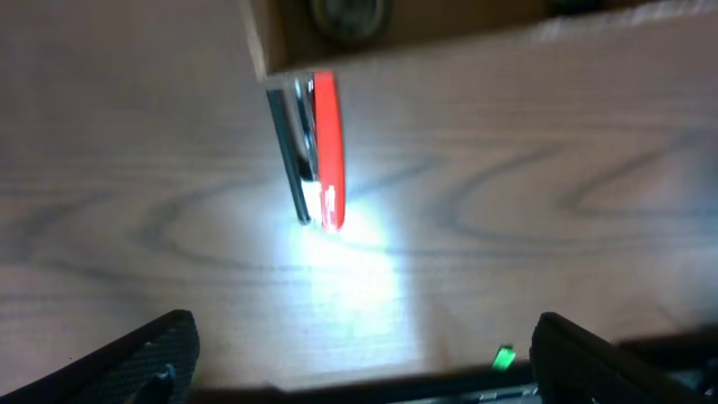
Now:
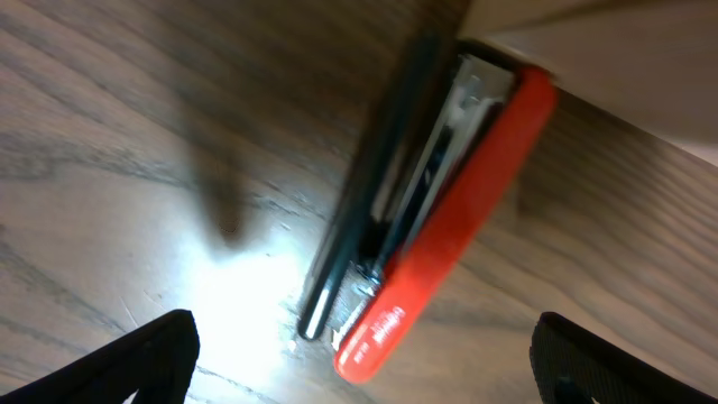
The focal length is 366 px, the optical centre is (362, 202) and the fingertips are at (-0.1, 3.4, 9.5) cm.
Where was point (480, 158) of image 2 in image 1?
[316, 107]
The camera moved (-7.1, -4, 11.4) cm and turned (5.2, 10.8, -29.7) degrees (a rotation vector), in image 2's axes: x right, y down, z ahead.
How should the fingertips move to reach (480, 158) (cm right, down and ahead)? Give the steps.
Same point in image 1: (316, 107)
Lens distortion: small
Without the rotation = (316, 107) rotated by (-5.2, -10.8, 29.7) degrees = (294, 110)
Parallax in x = 294 - 480 = -186 px
Pixels from centre = 294 - 362 = -68 px
Depth = (focal length * move right - pixels from centre * move ahead) / parallax = (366 * (-7.1) - (-68) * 11.4) / (-186) = (-2598.6 - (-775.2)) / (-186) = -1823.4 / (-186) = 9.8 cm
Right of the camera = (x - centre x) * depth / focal length = (480 - 362) * 9.8 / 366 = 3.2 cm
Down from the camera = (y - centre y) * depth / focal length = (158 - 202) * 9.8 / 366 = -1.2 cm
Offset = (right, down, depth) - fingertips = (3.2, -1.2, 9.8) - (-0.1, 3.4, 9.5) = (3.3, -4.6, 0.3) cm
If I closed now, would that point be between the fingertips? no
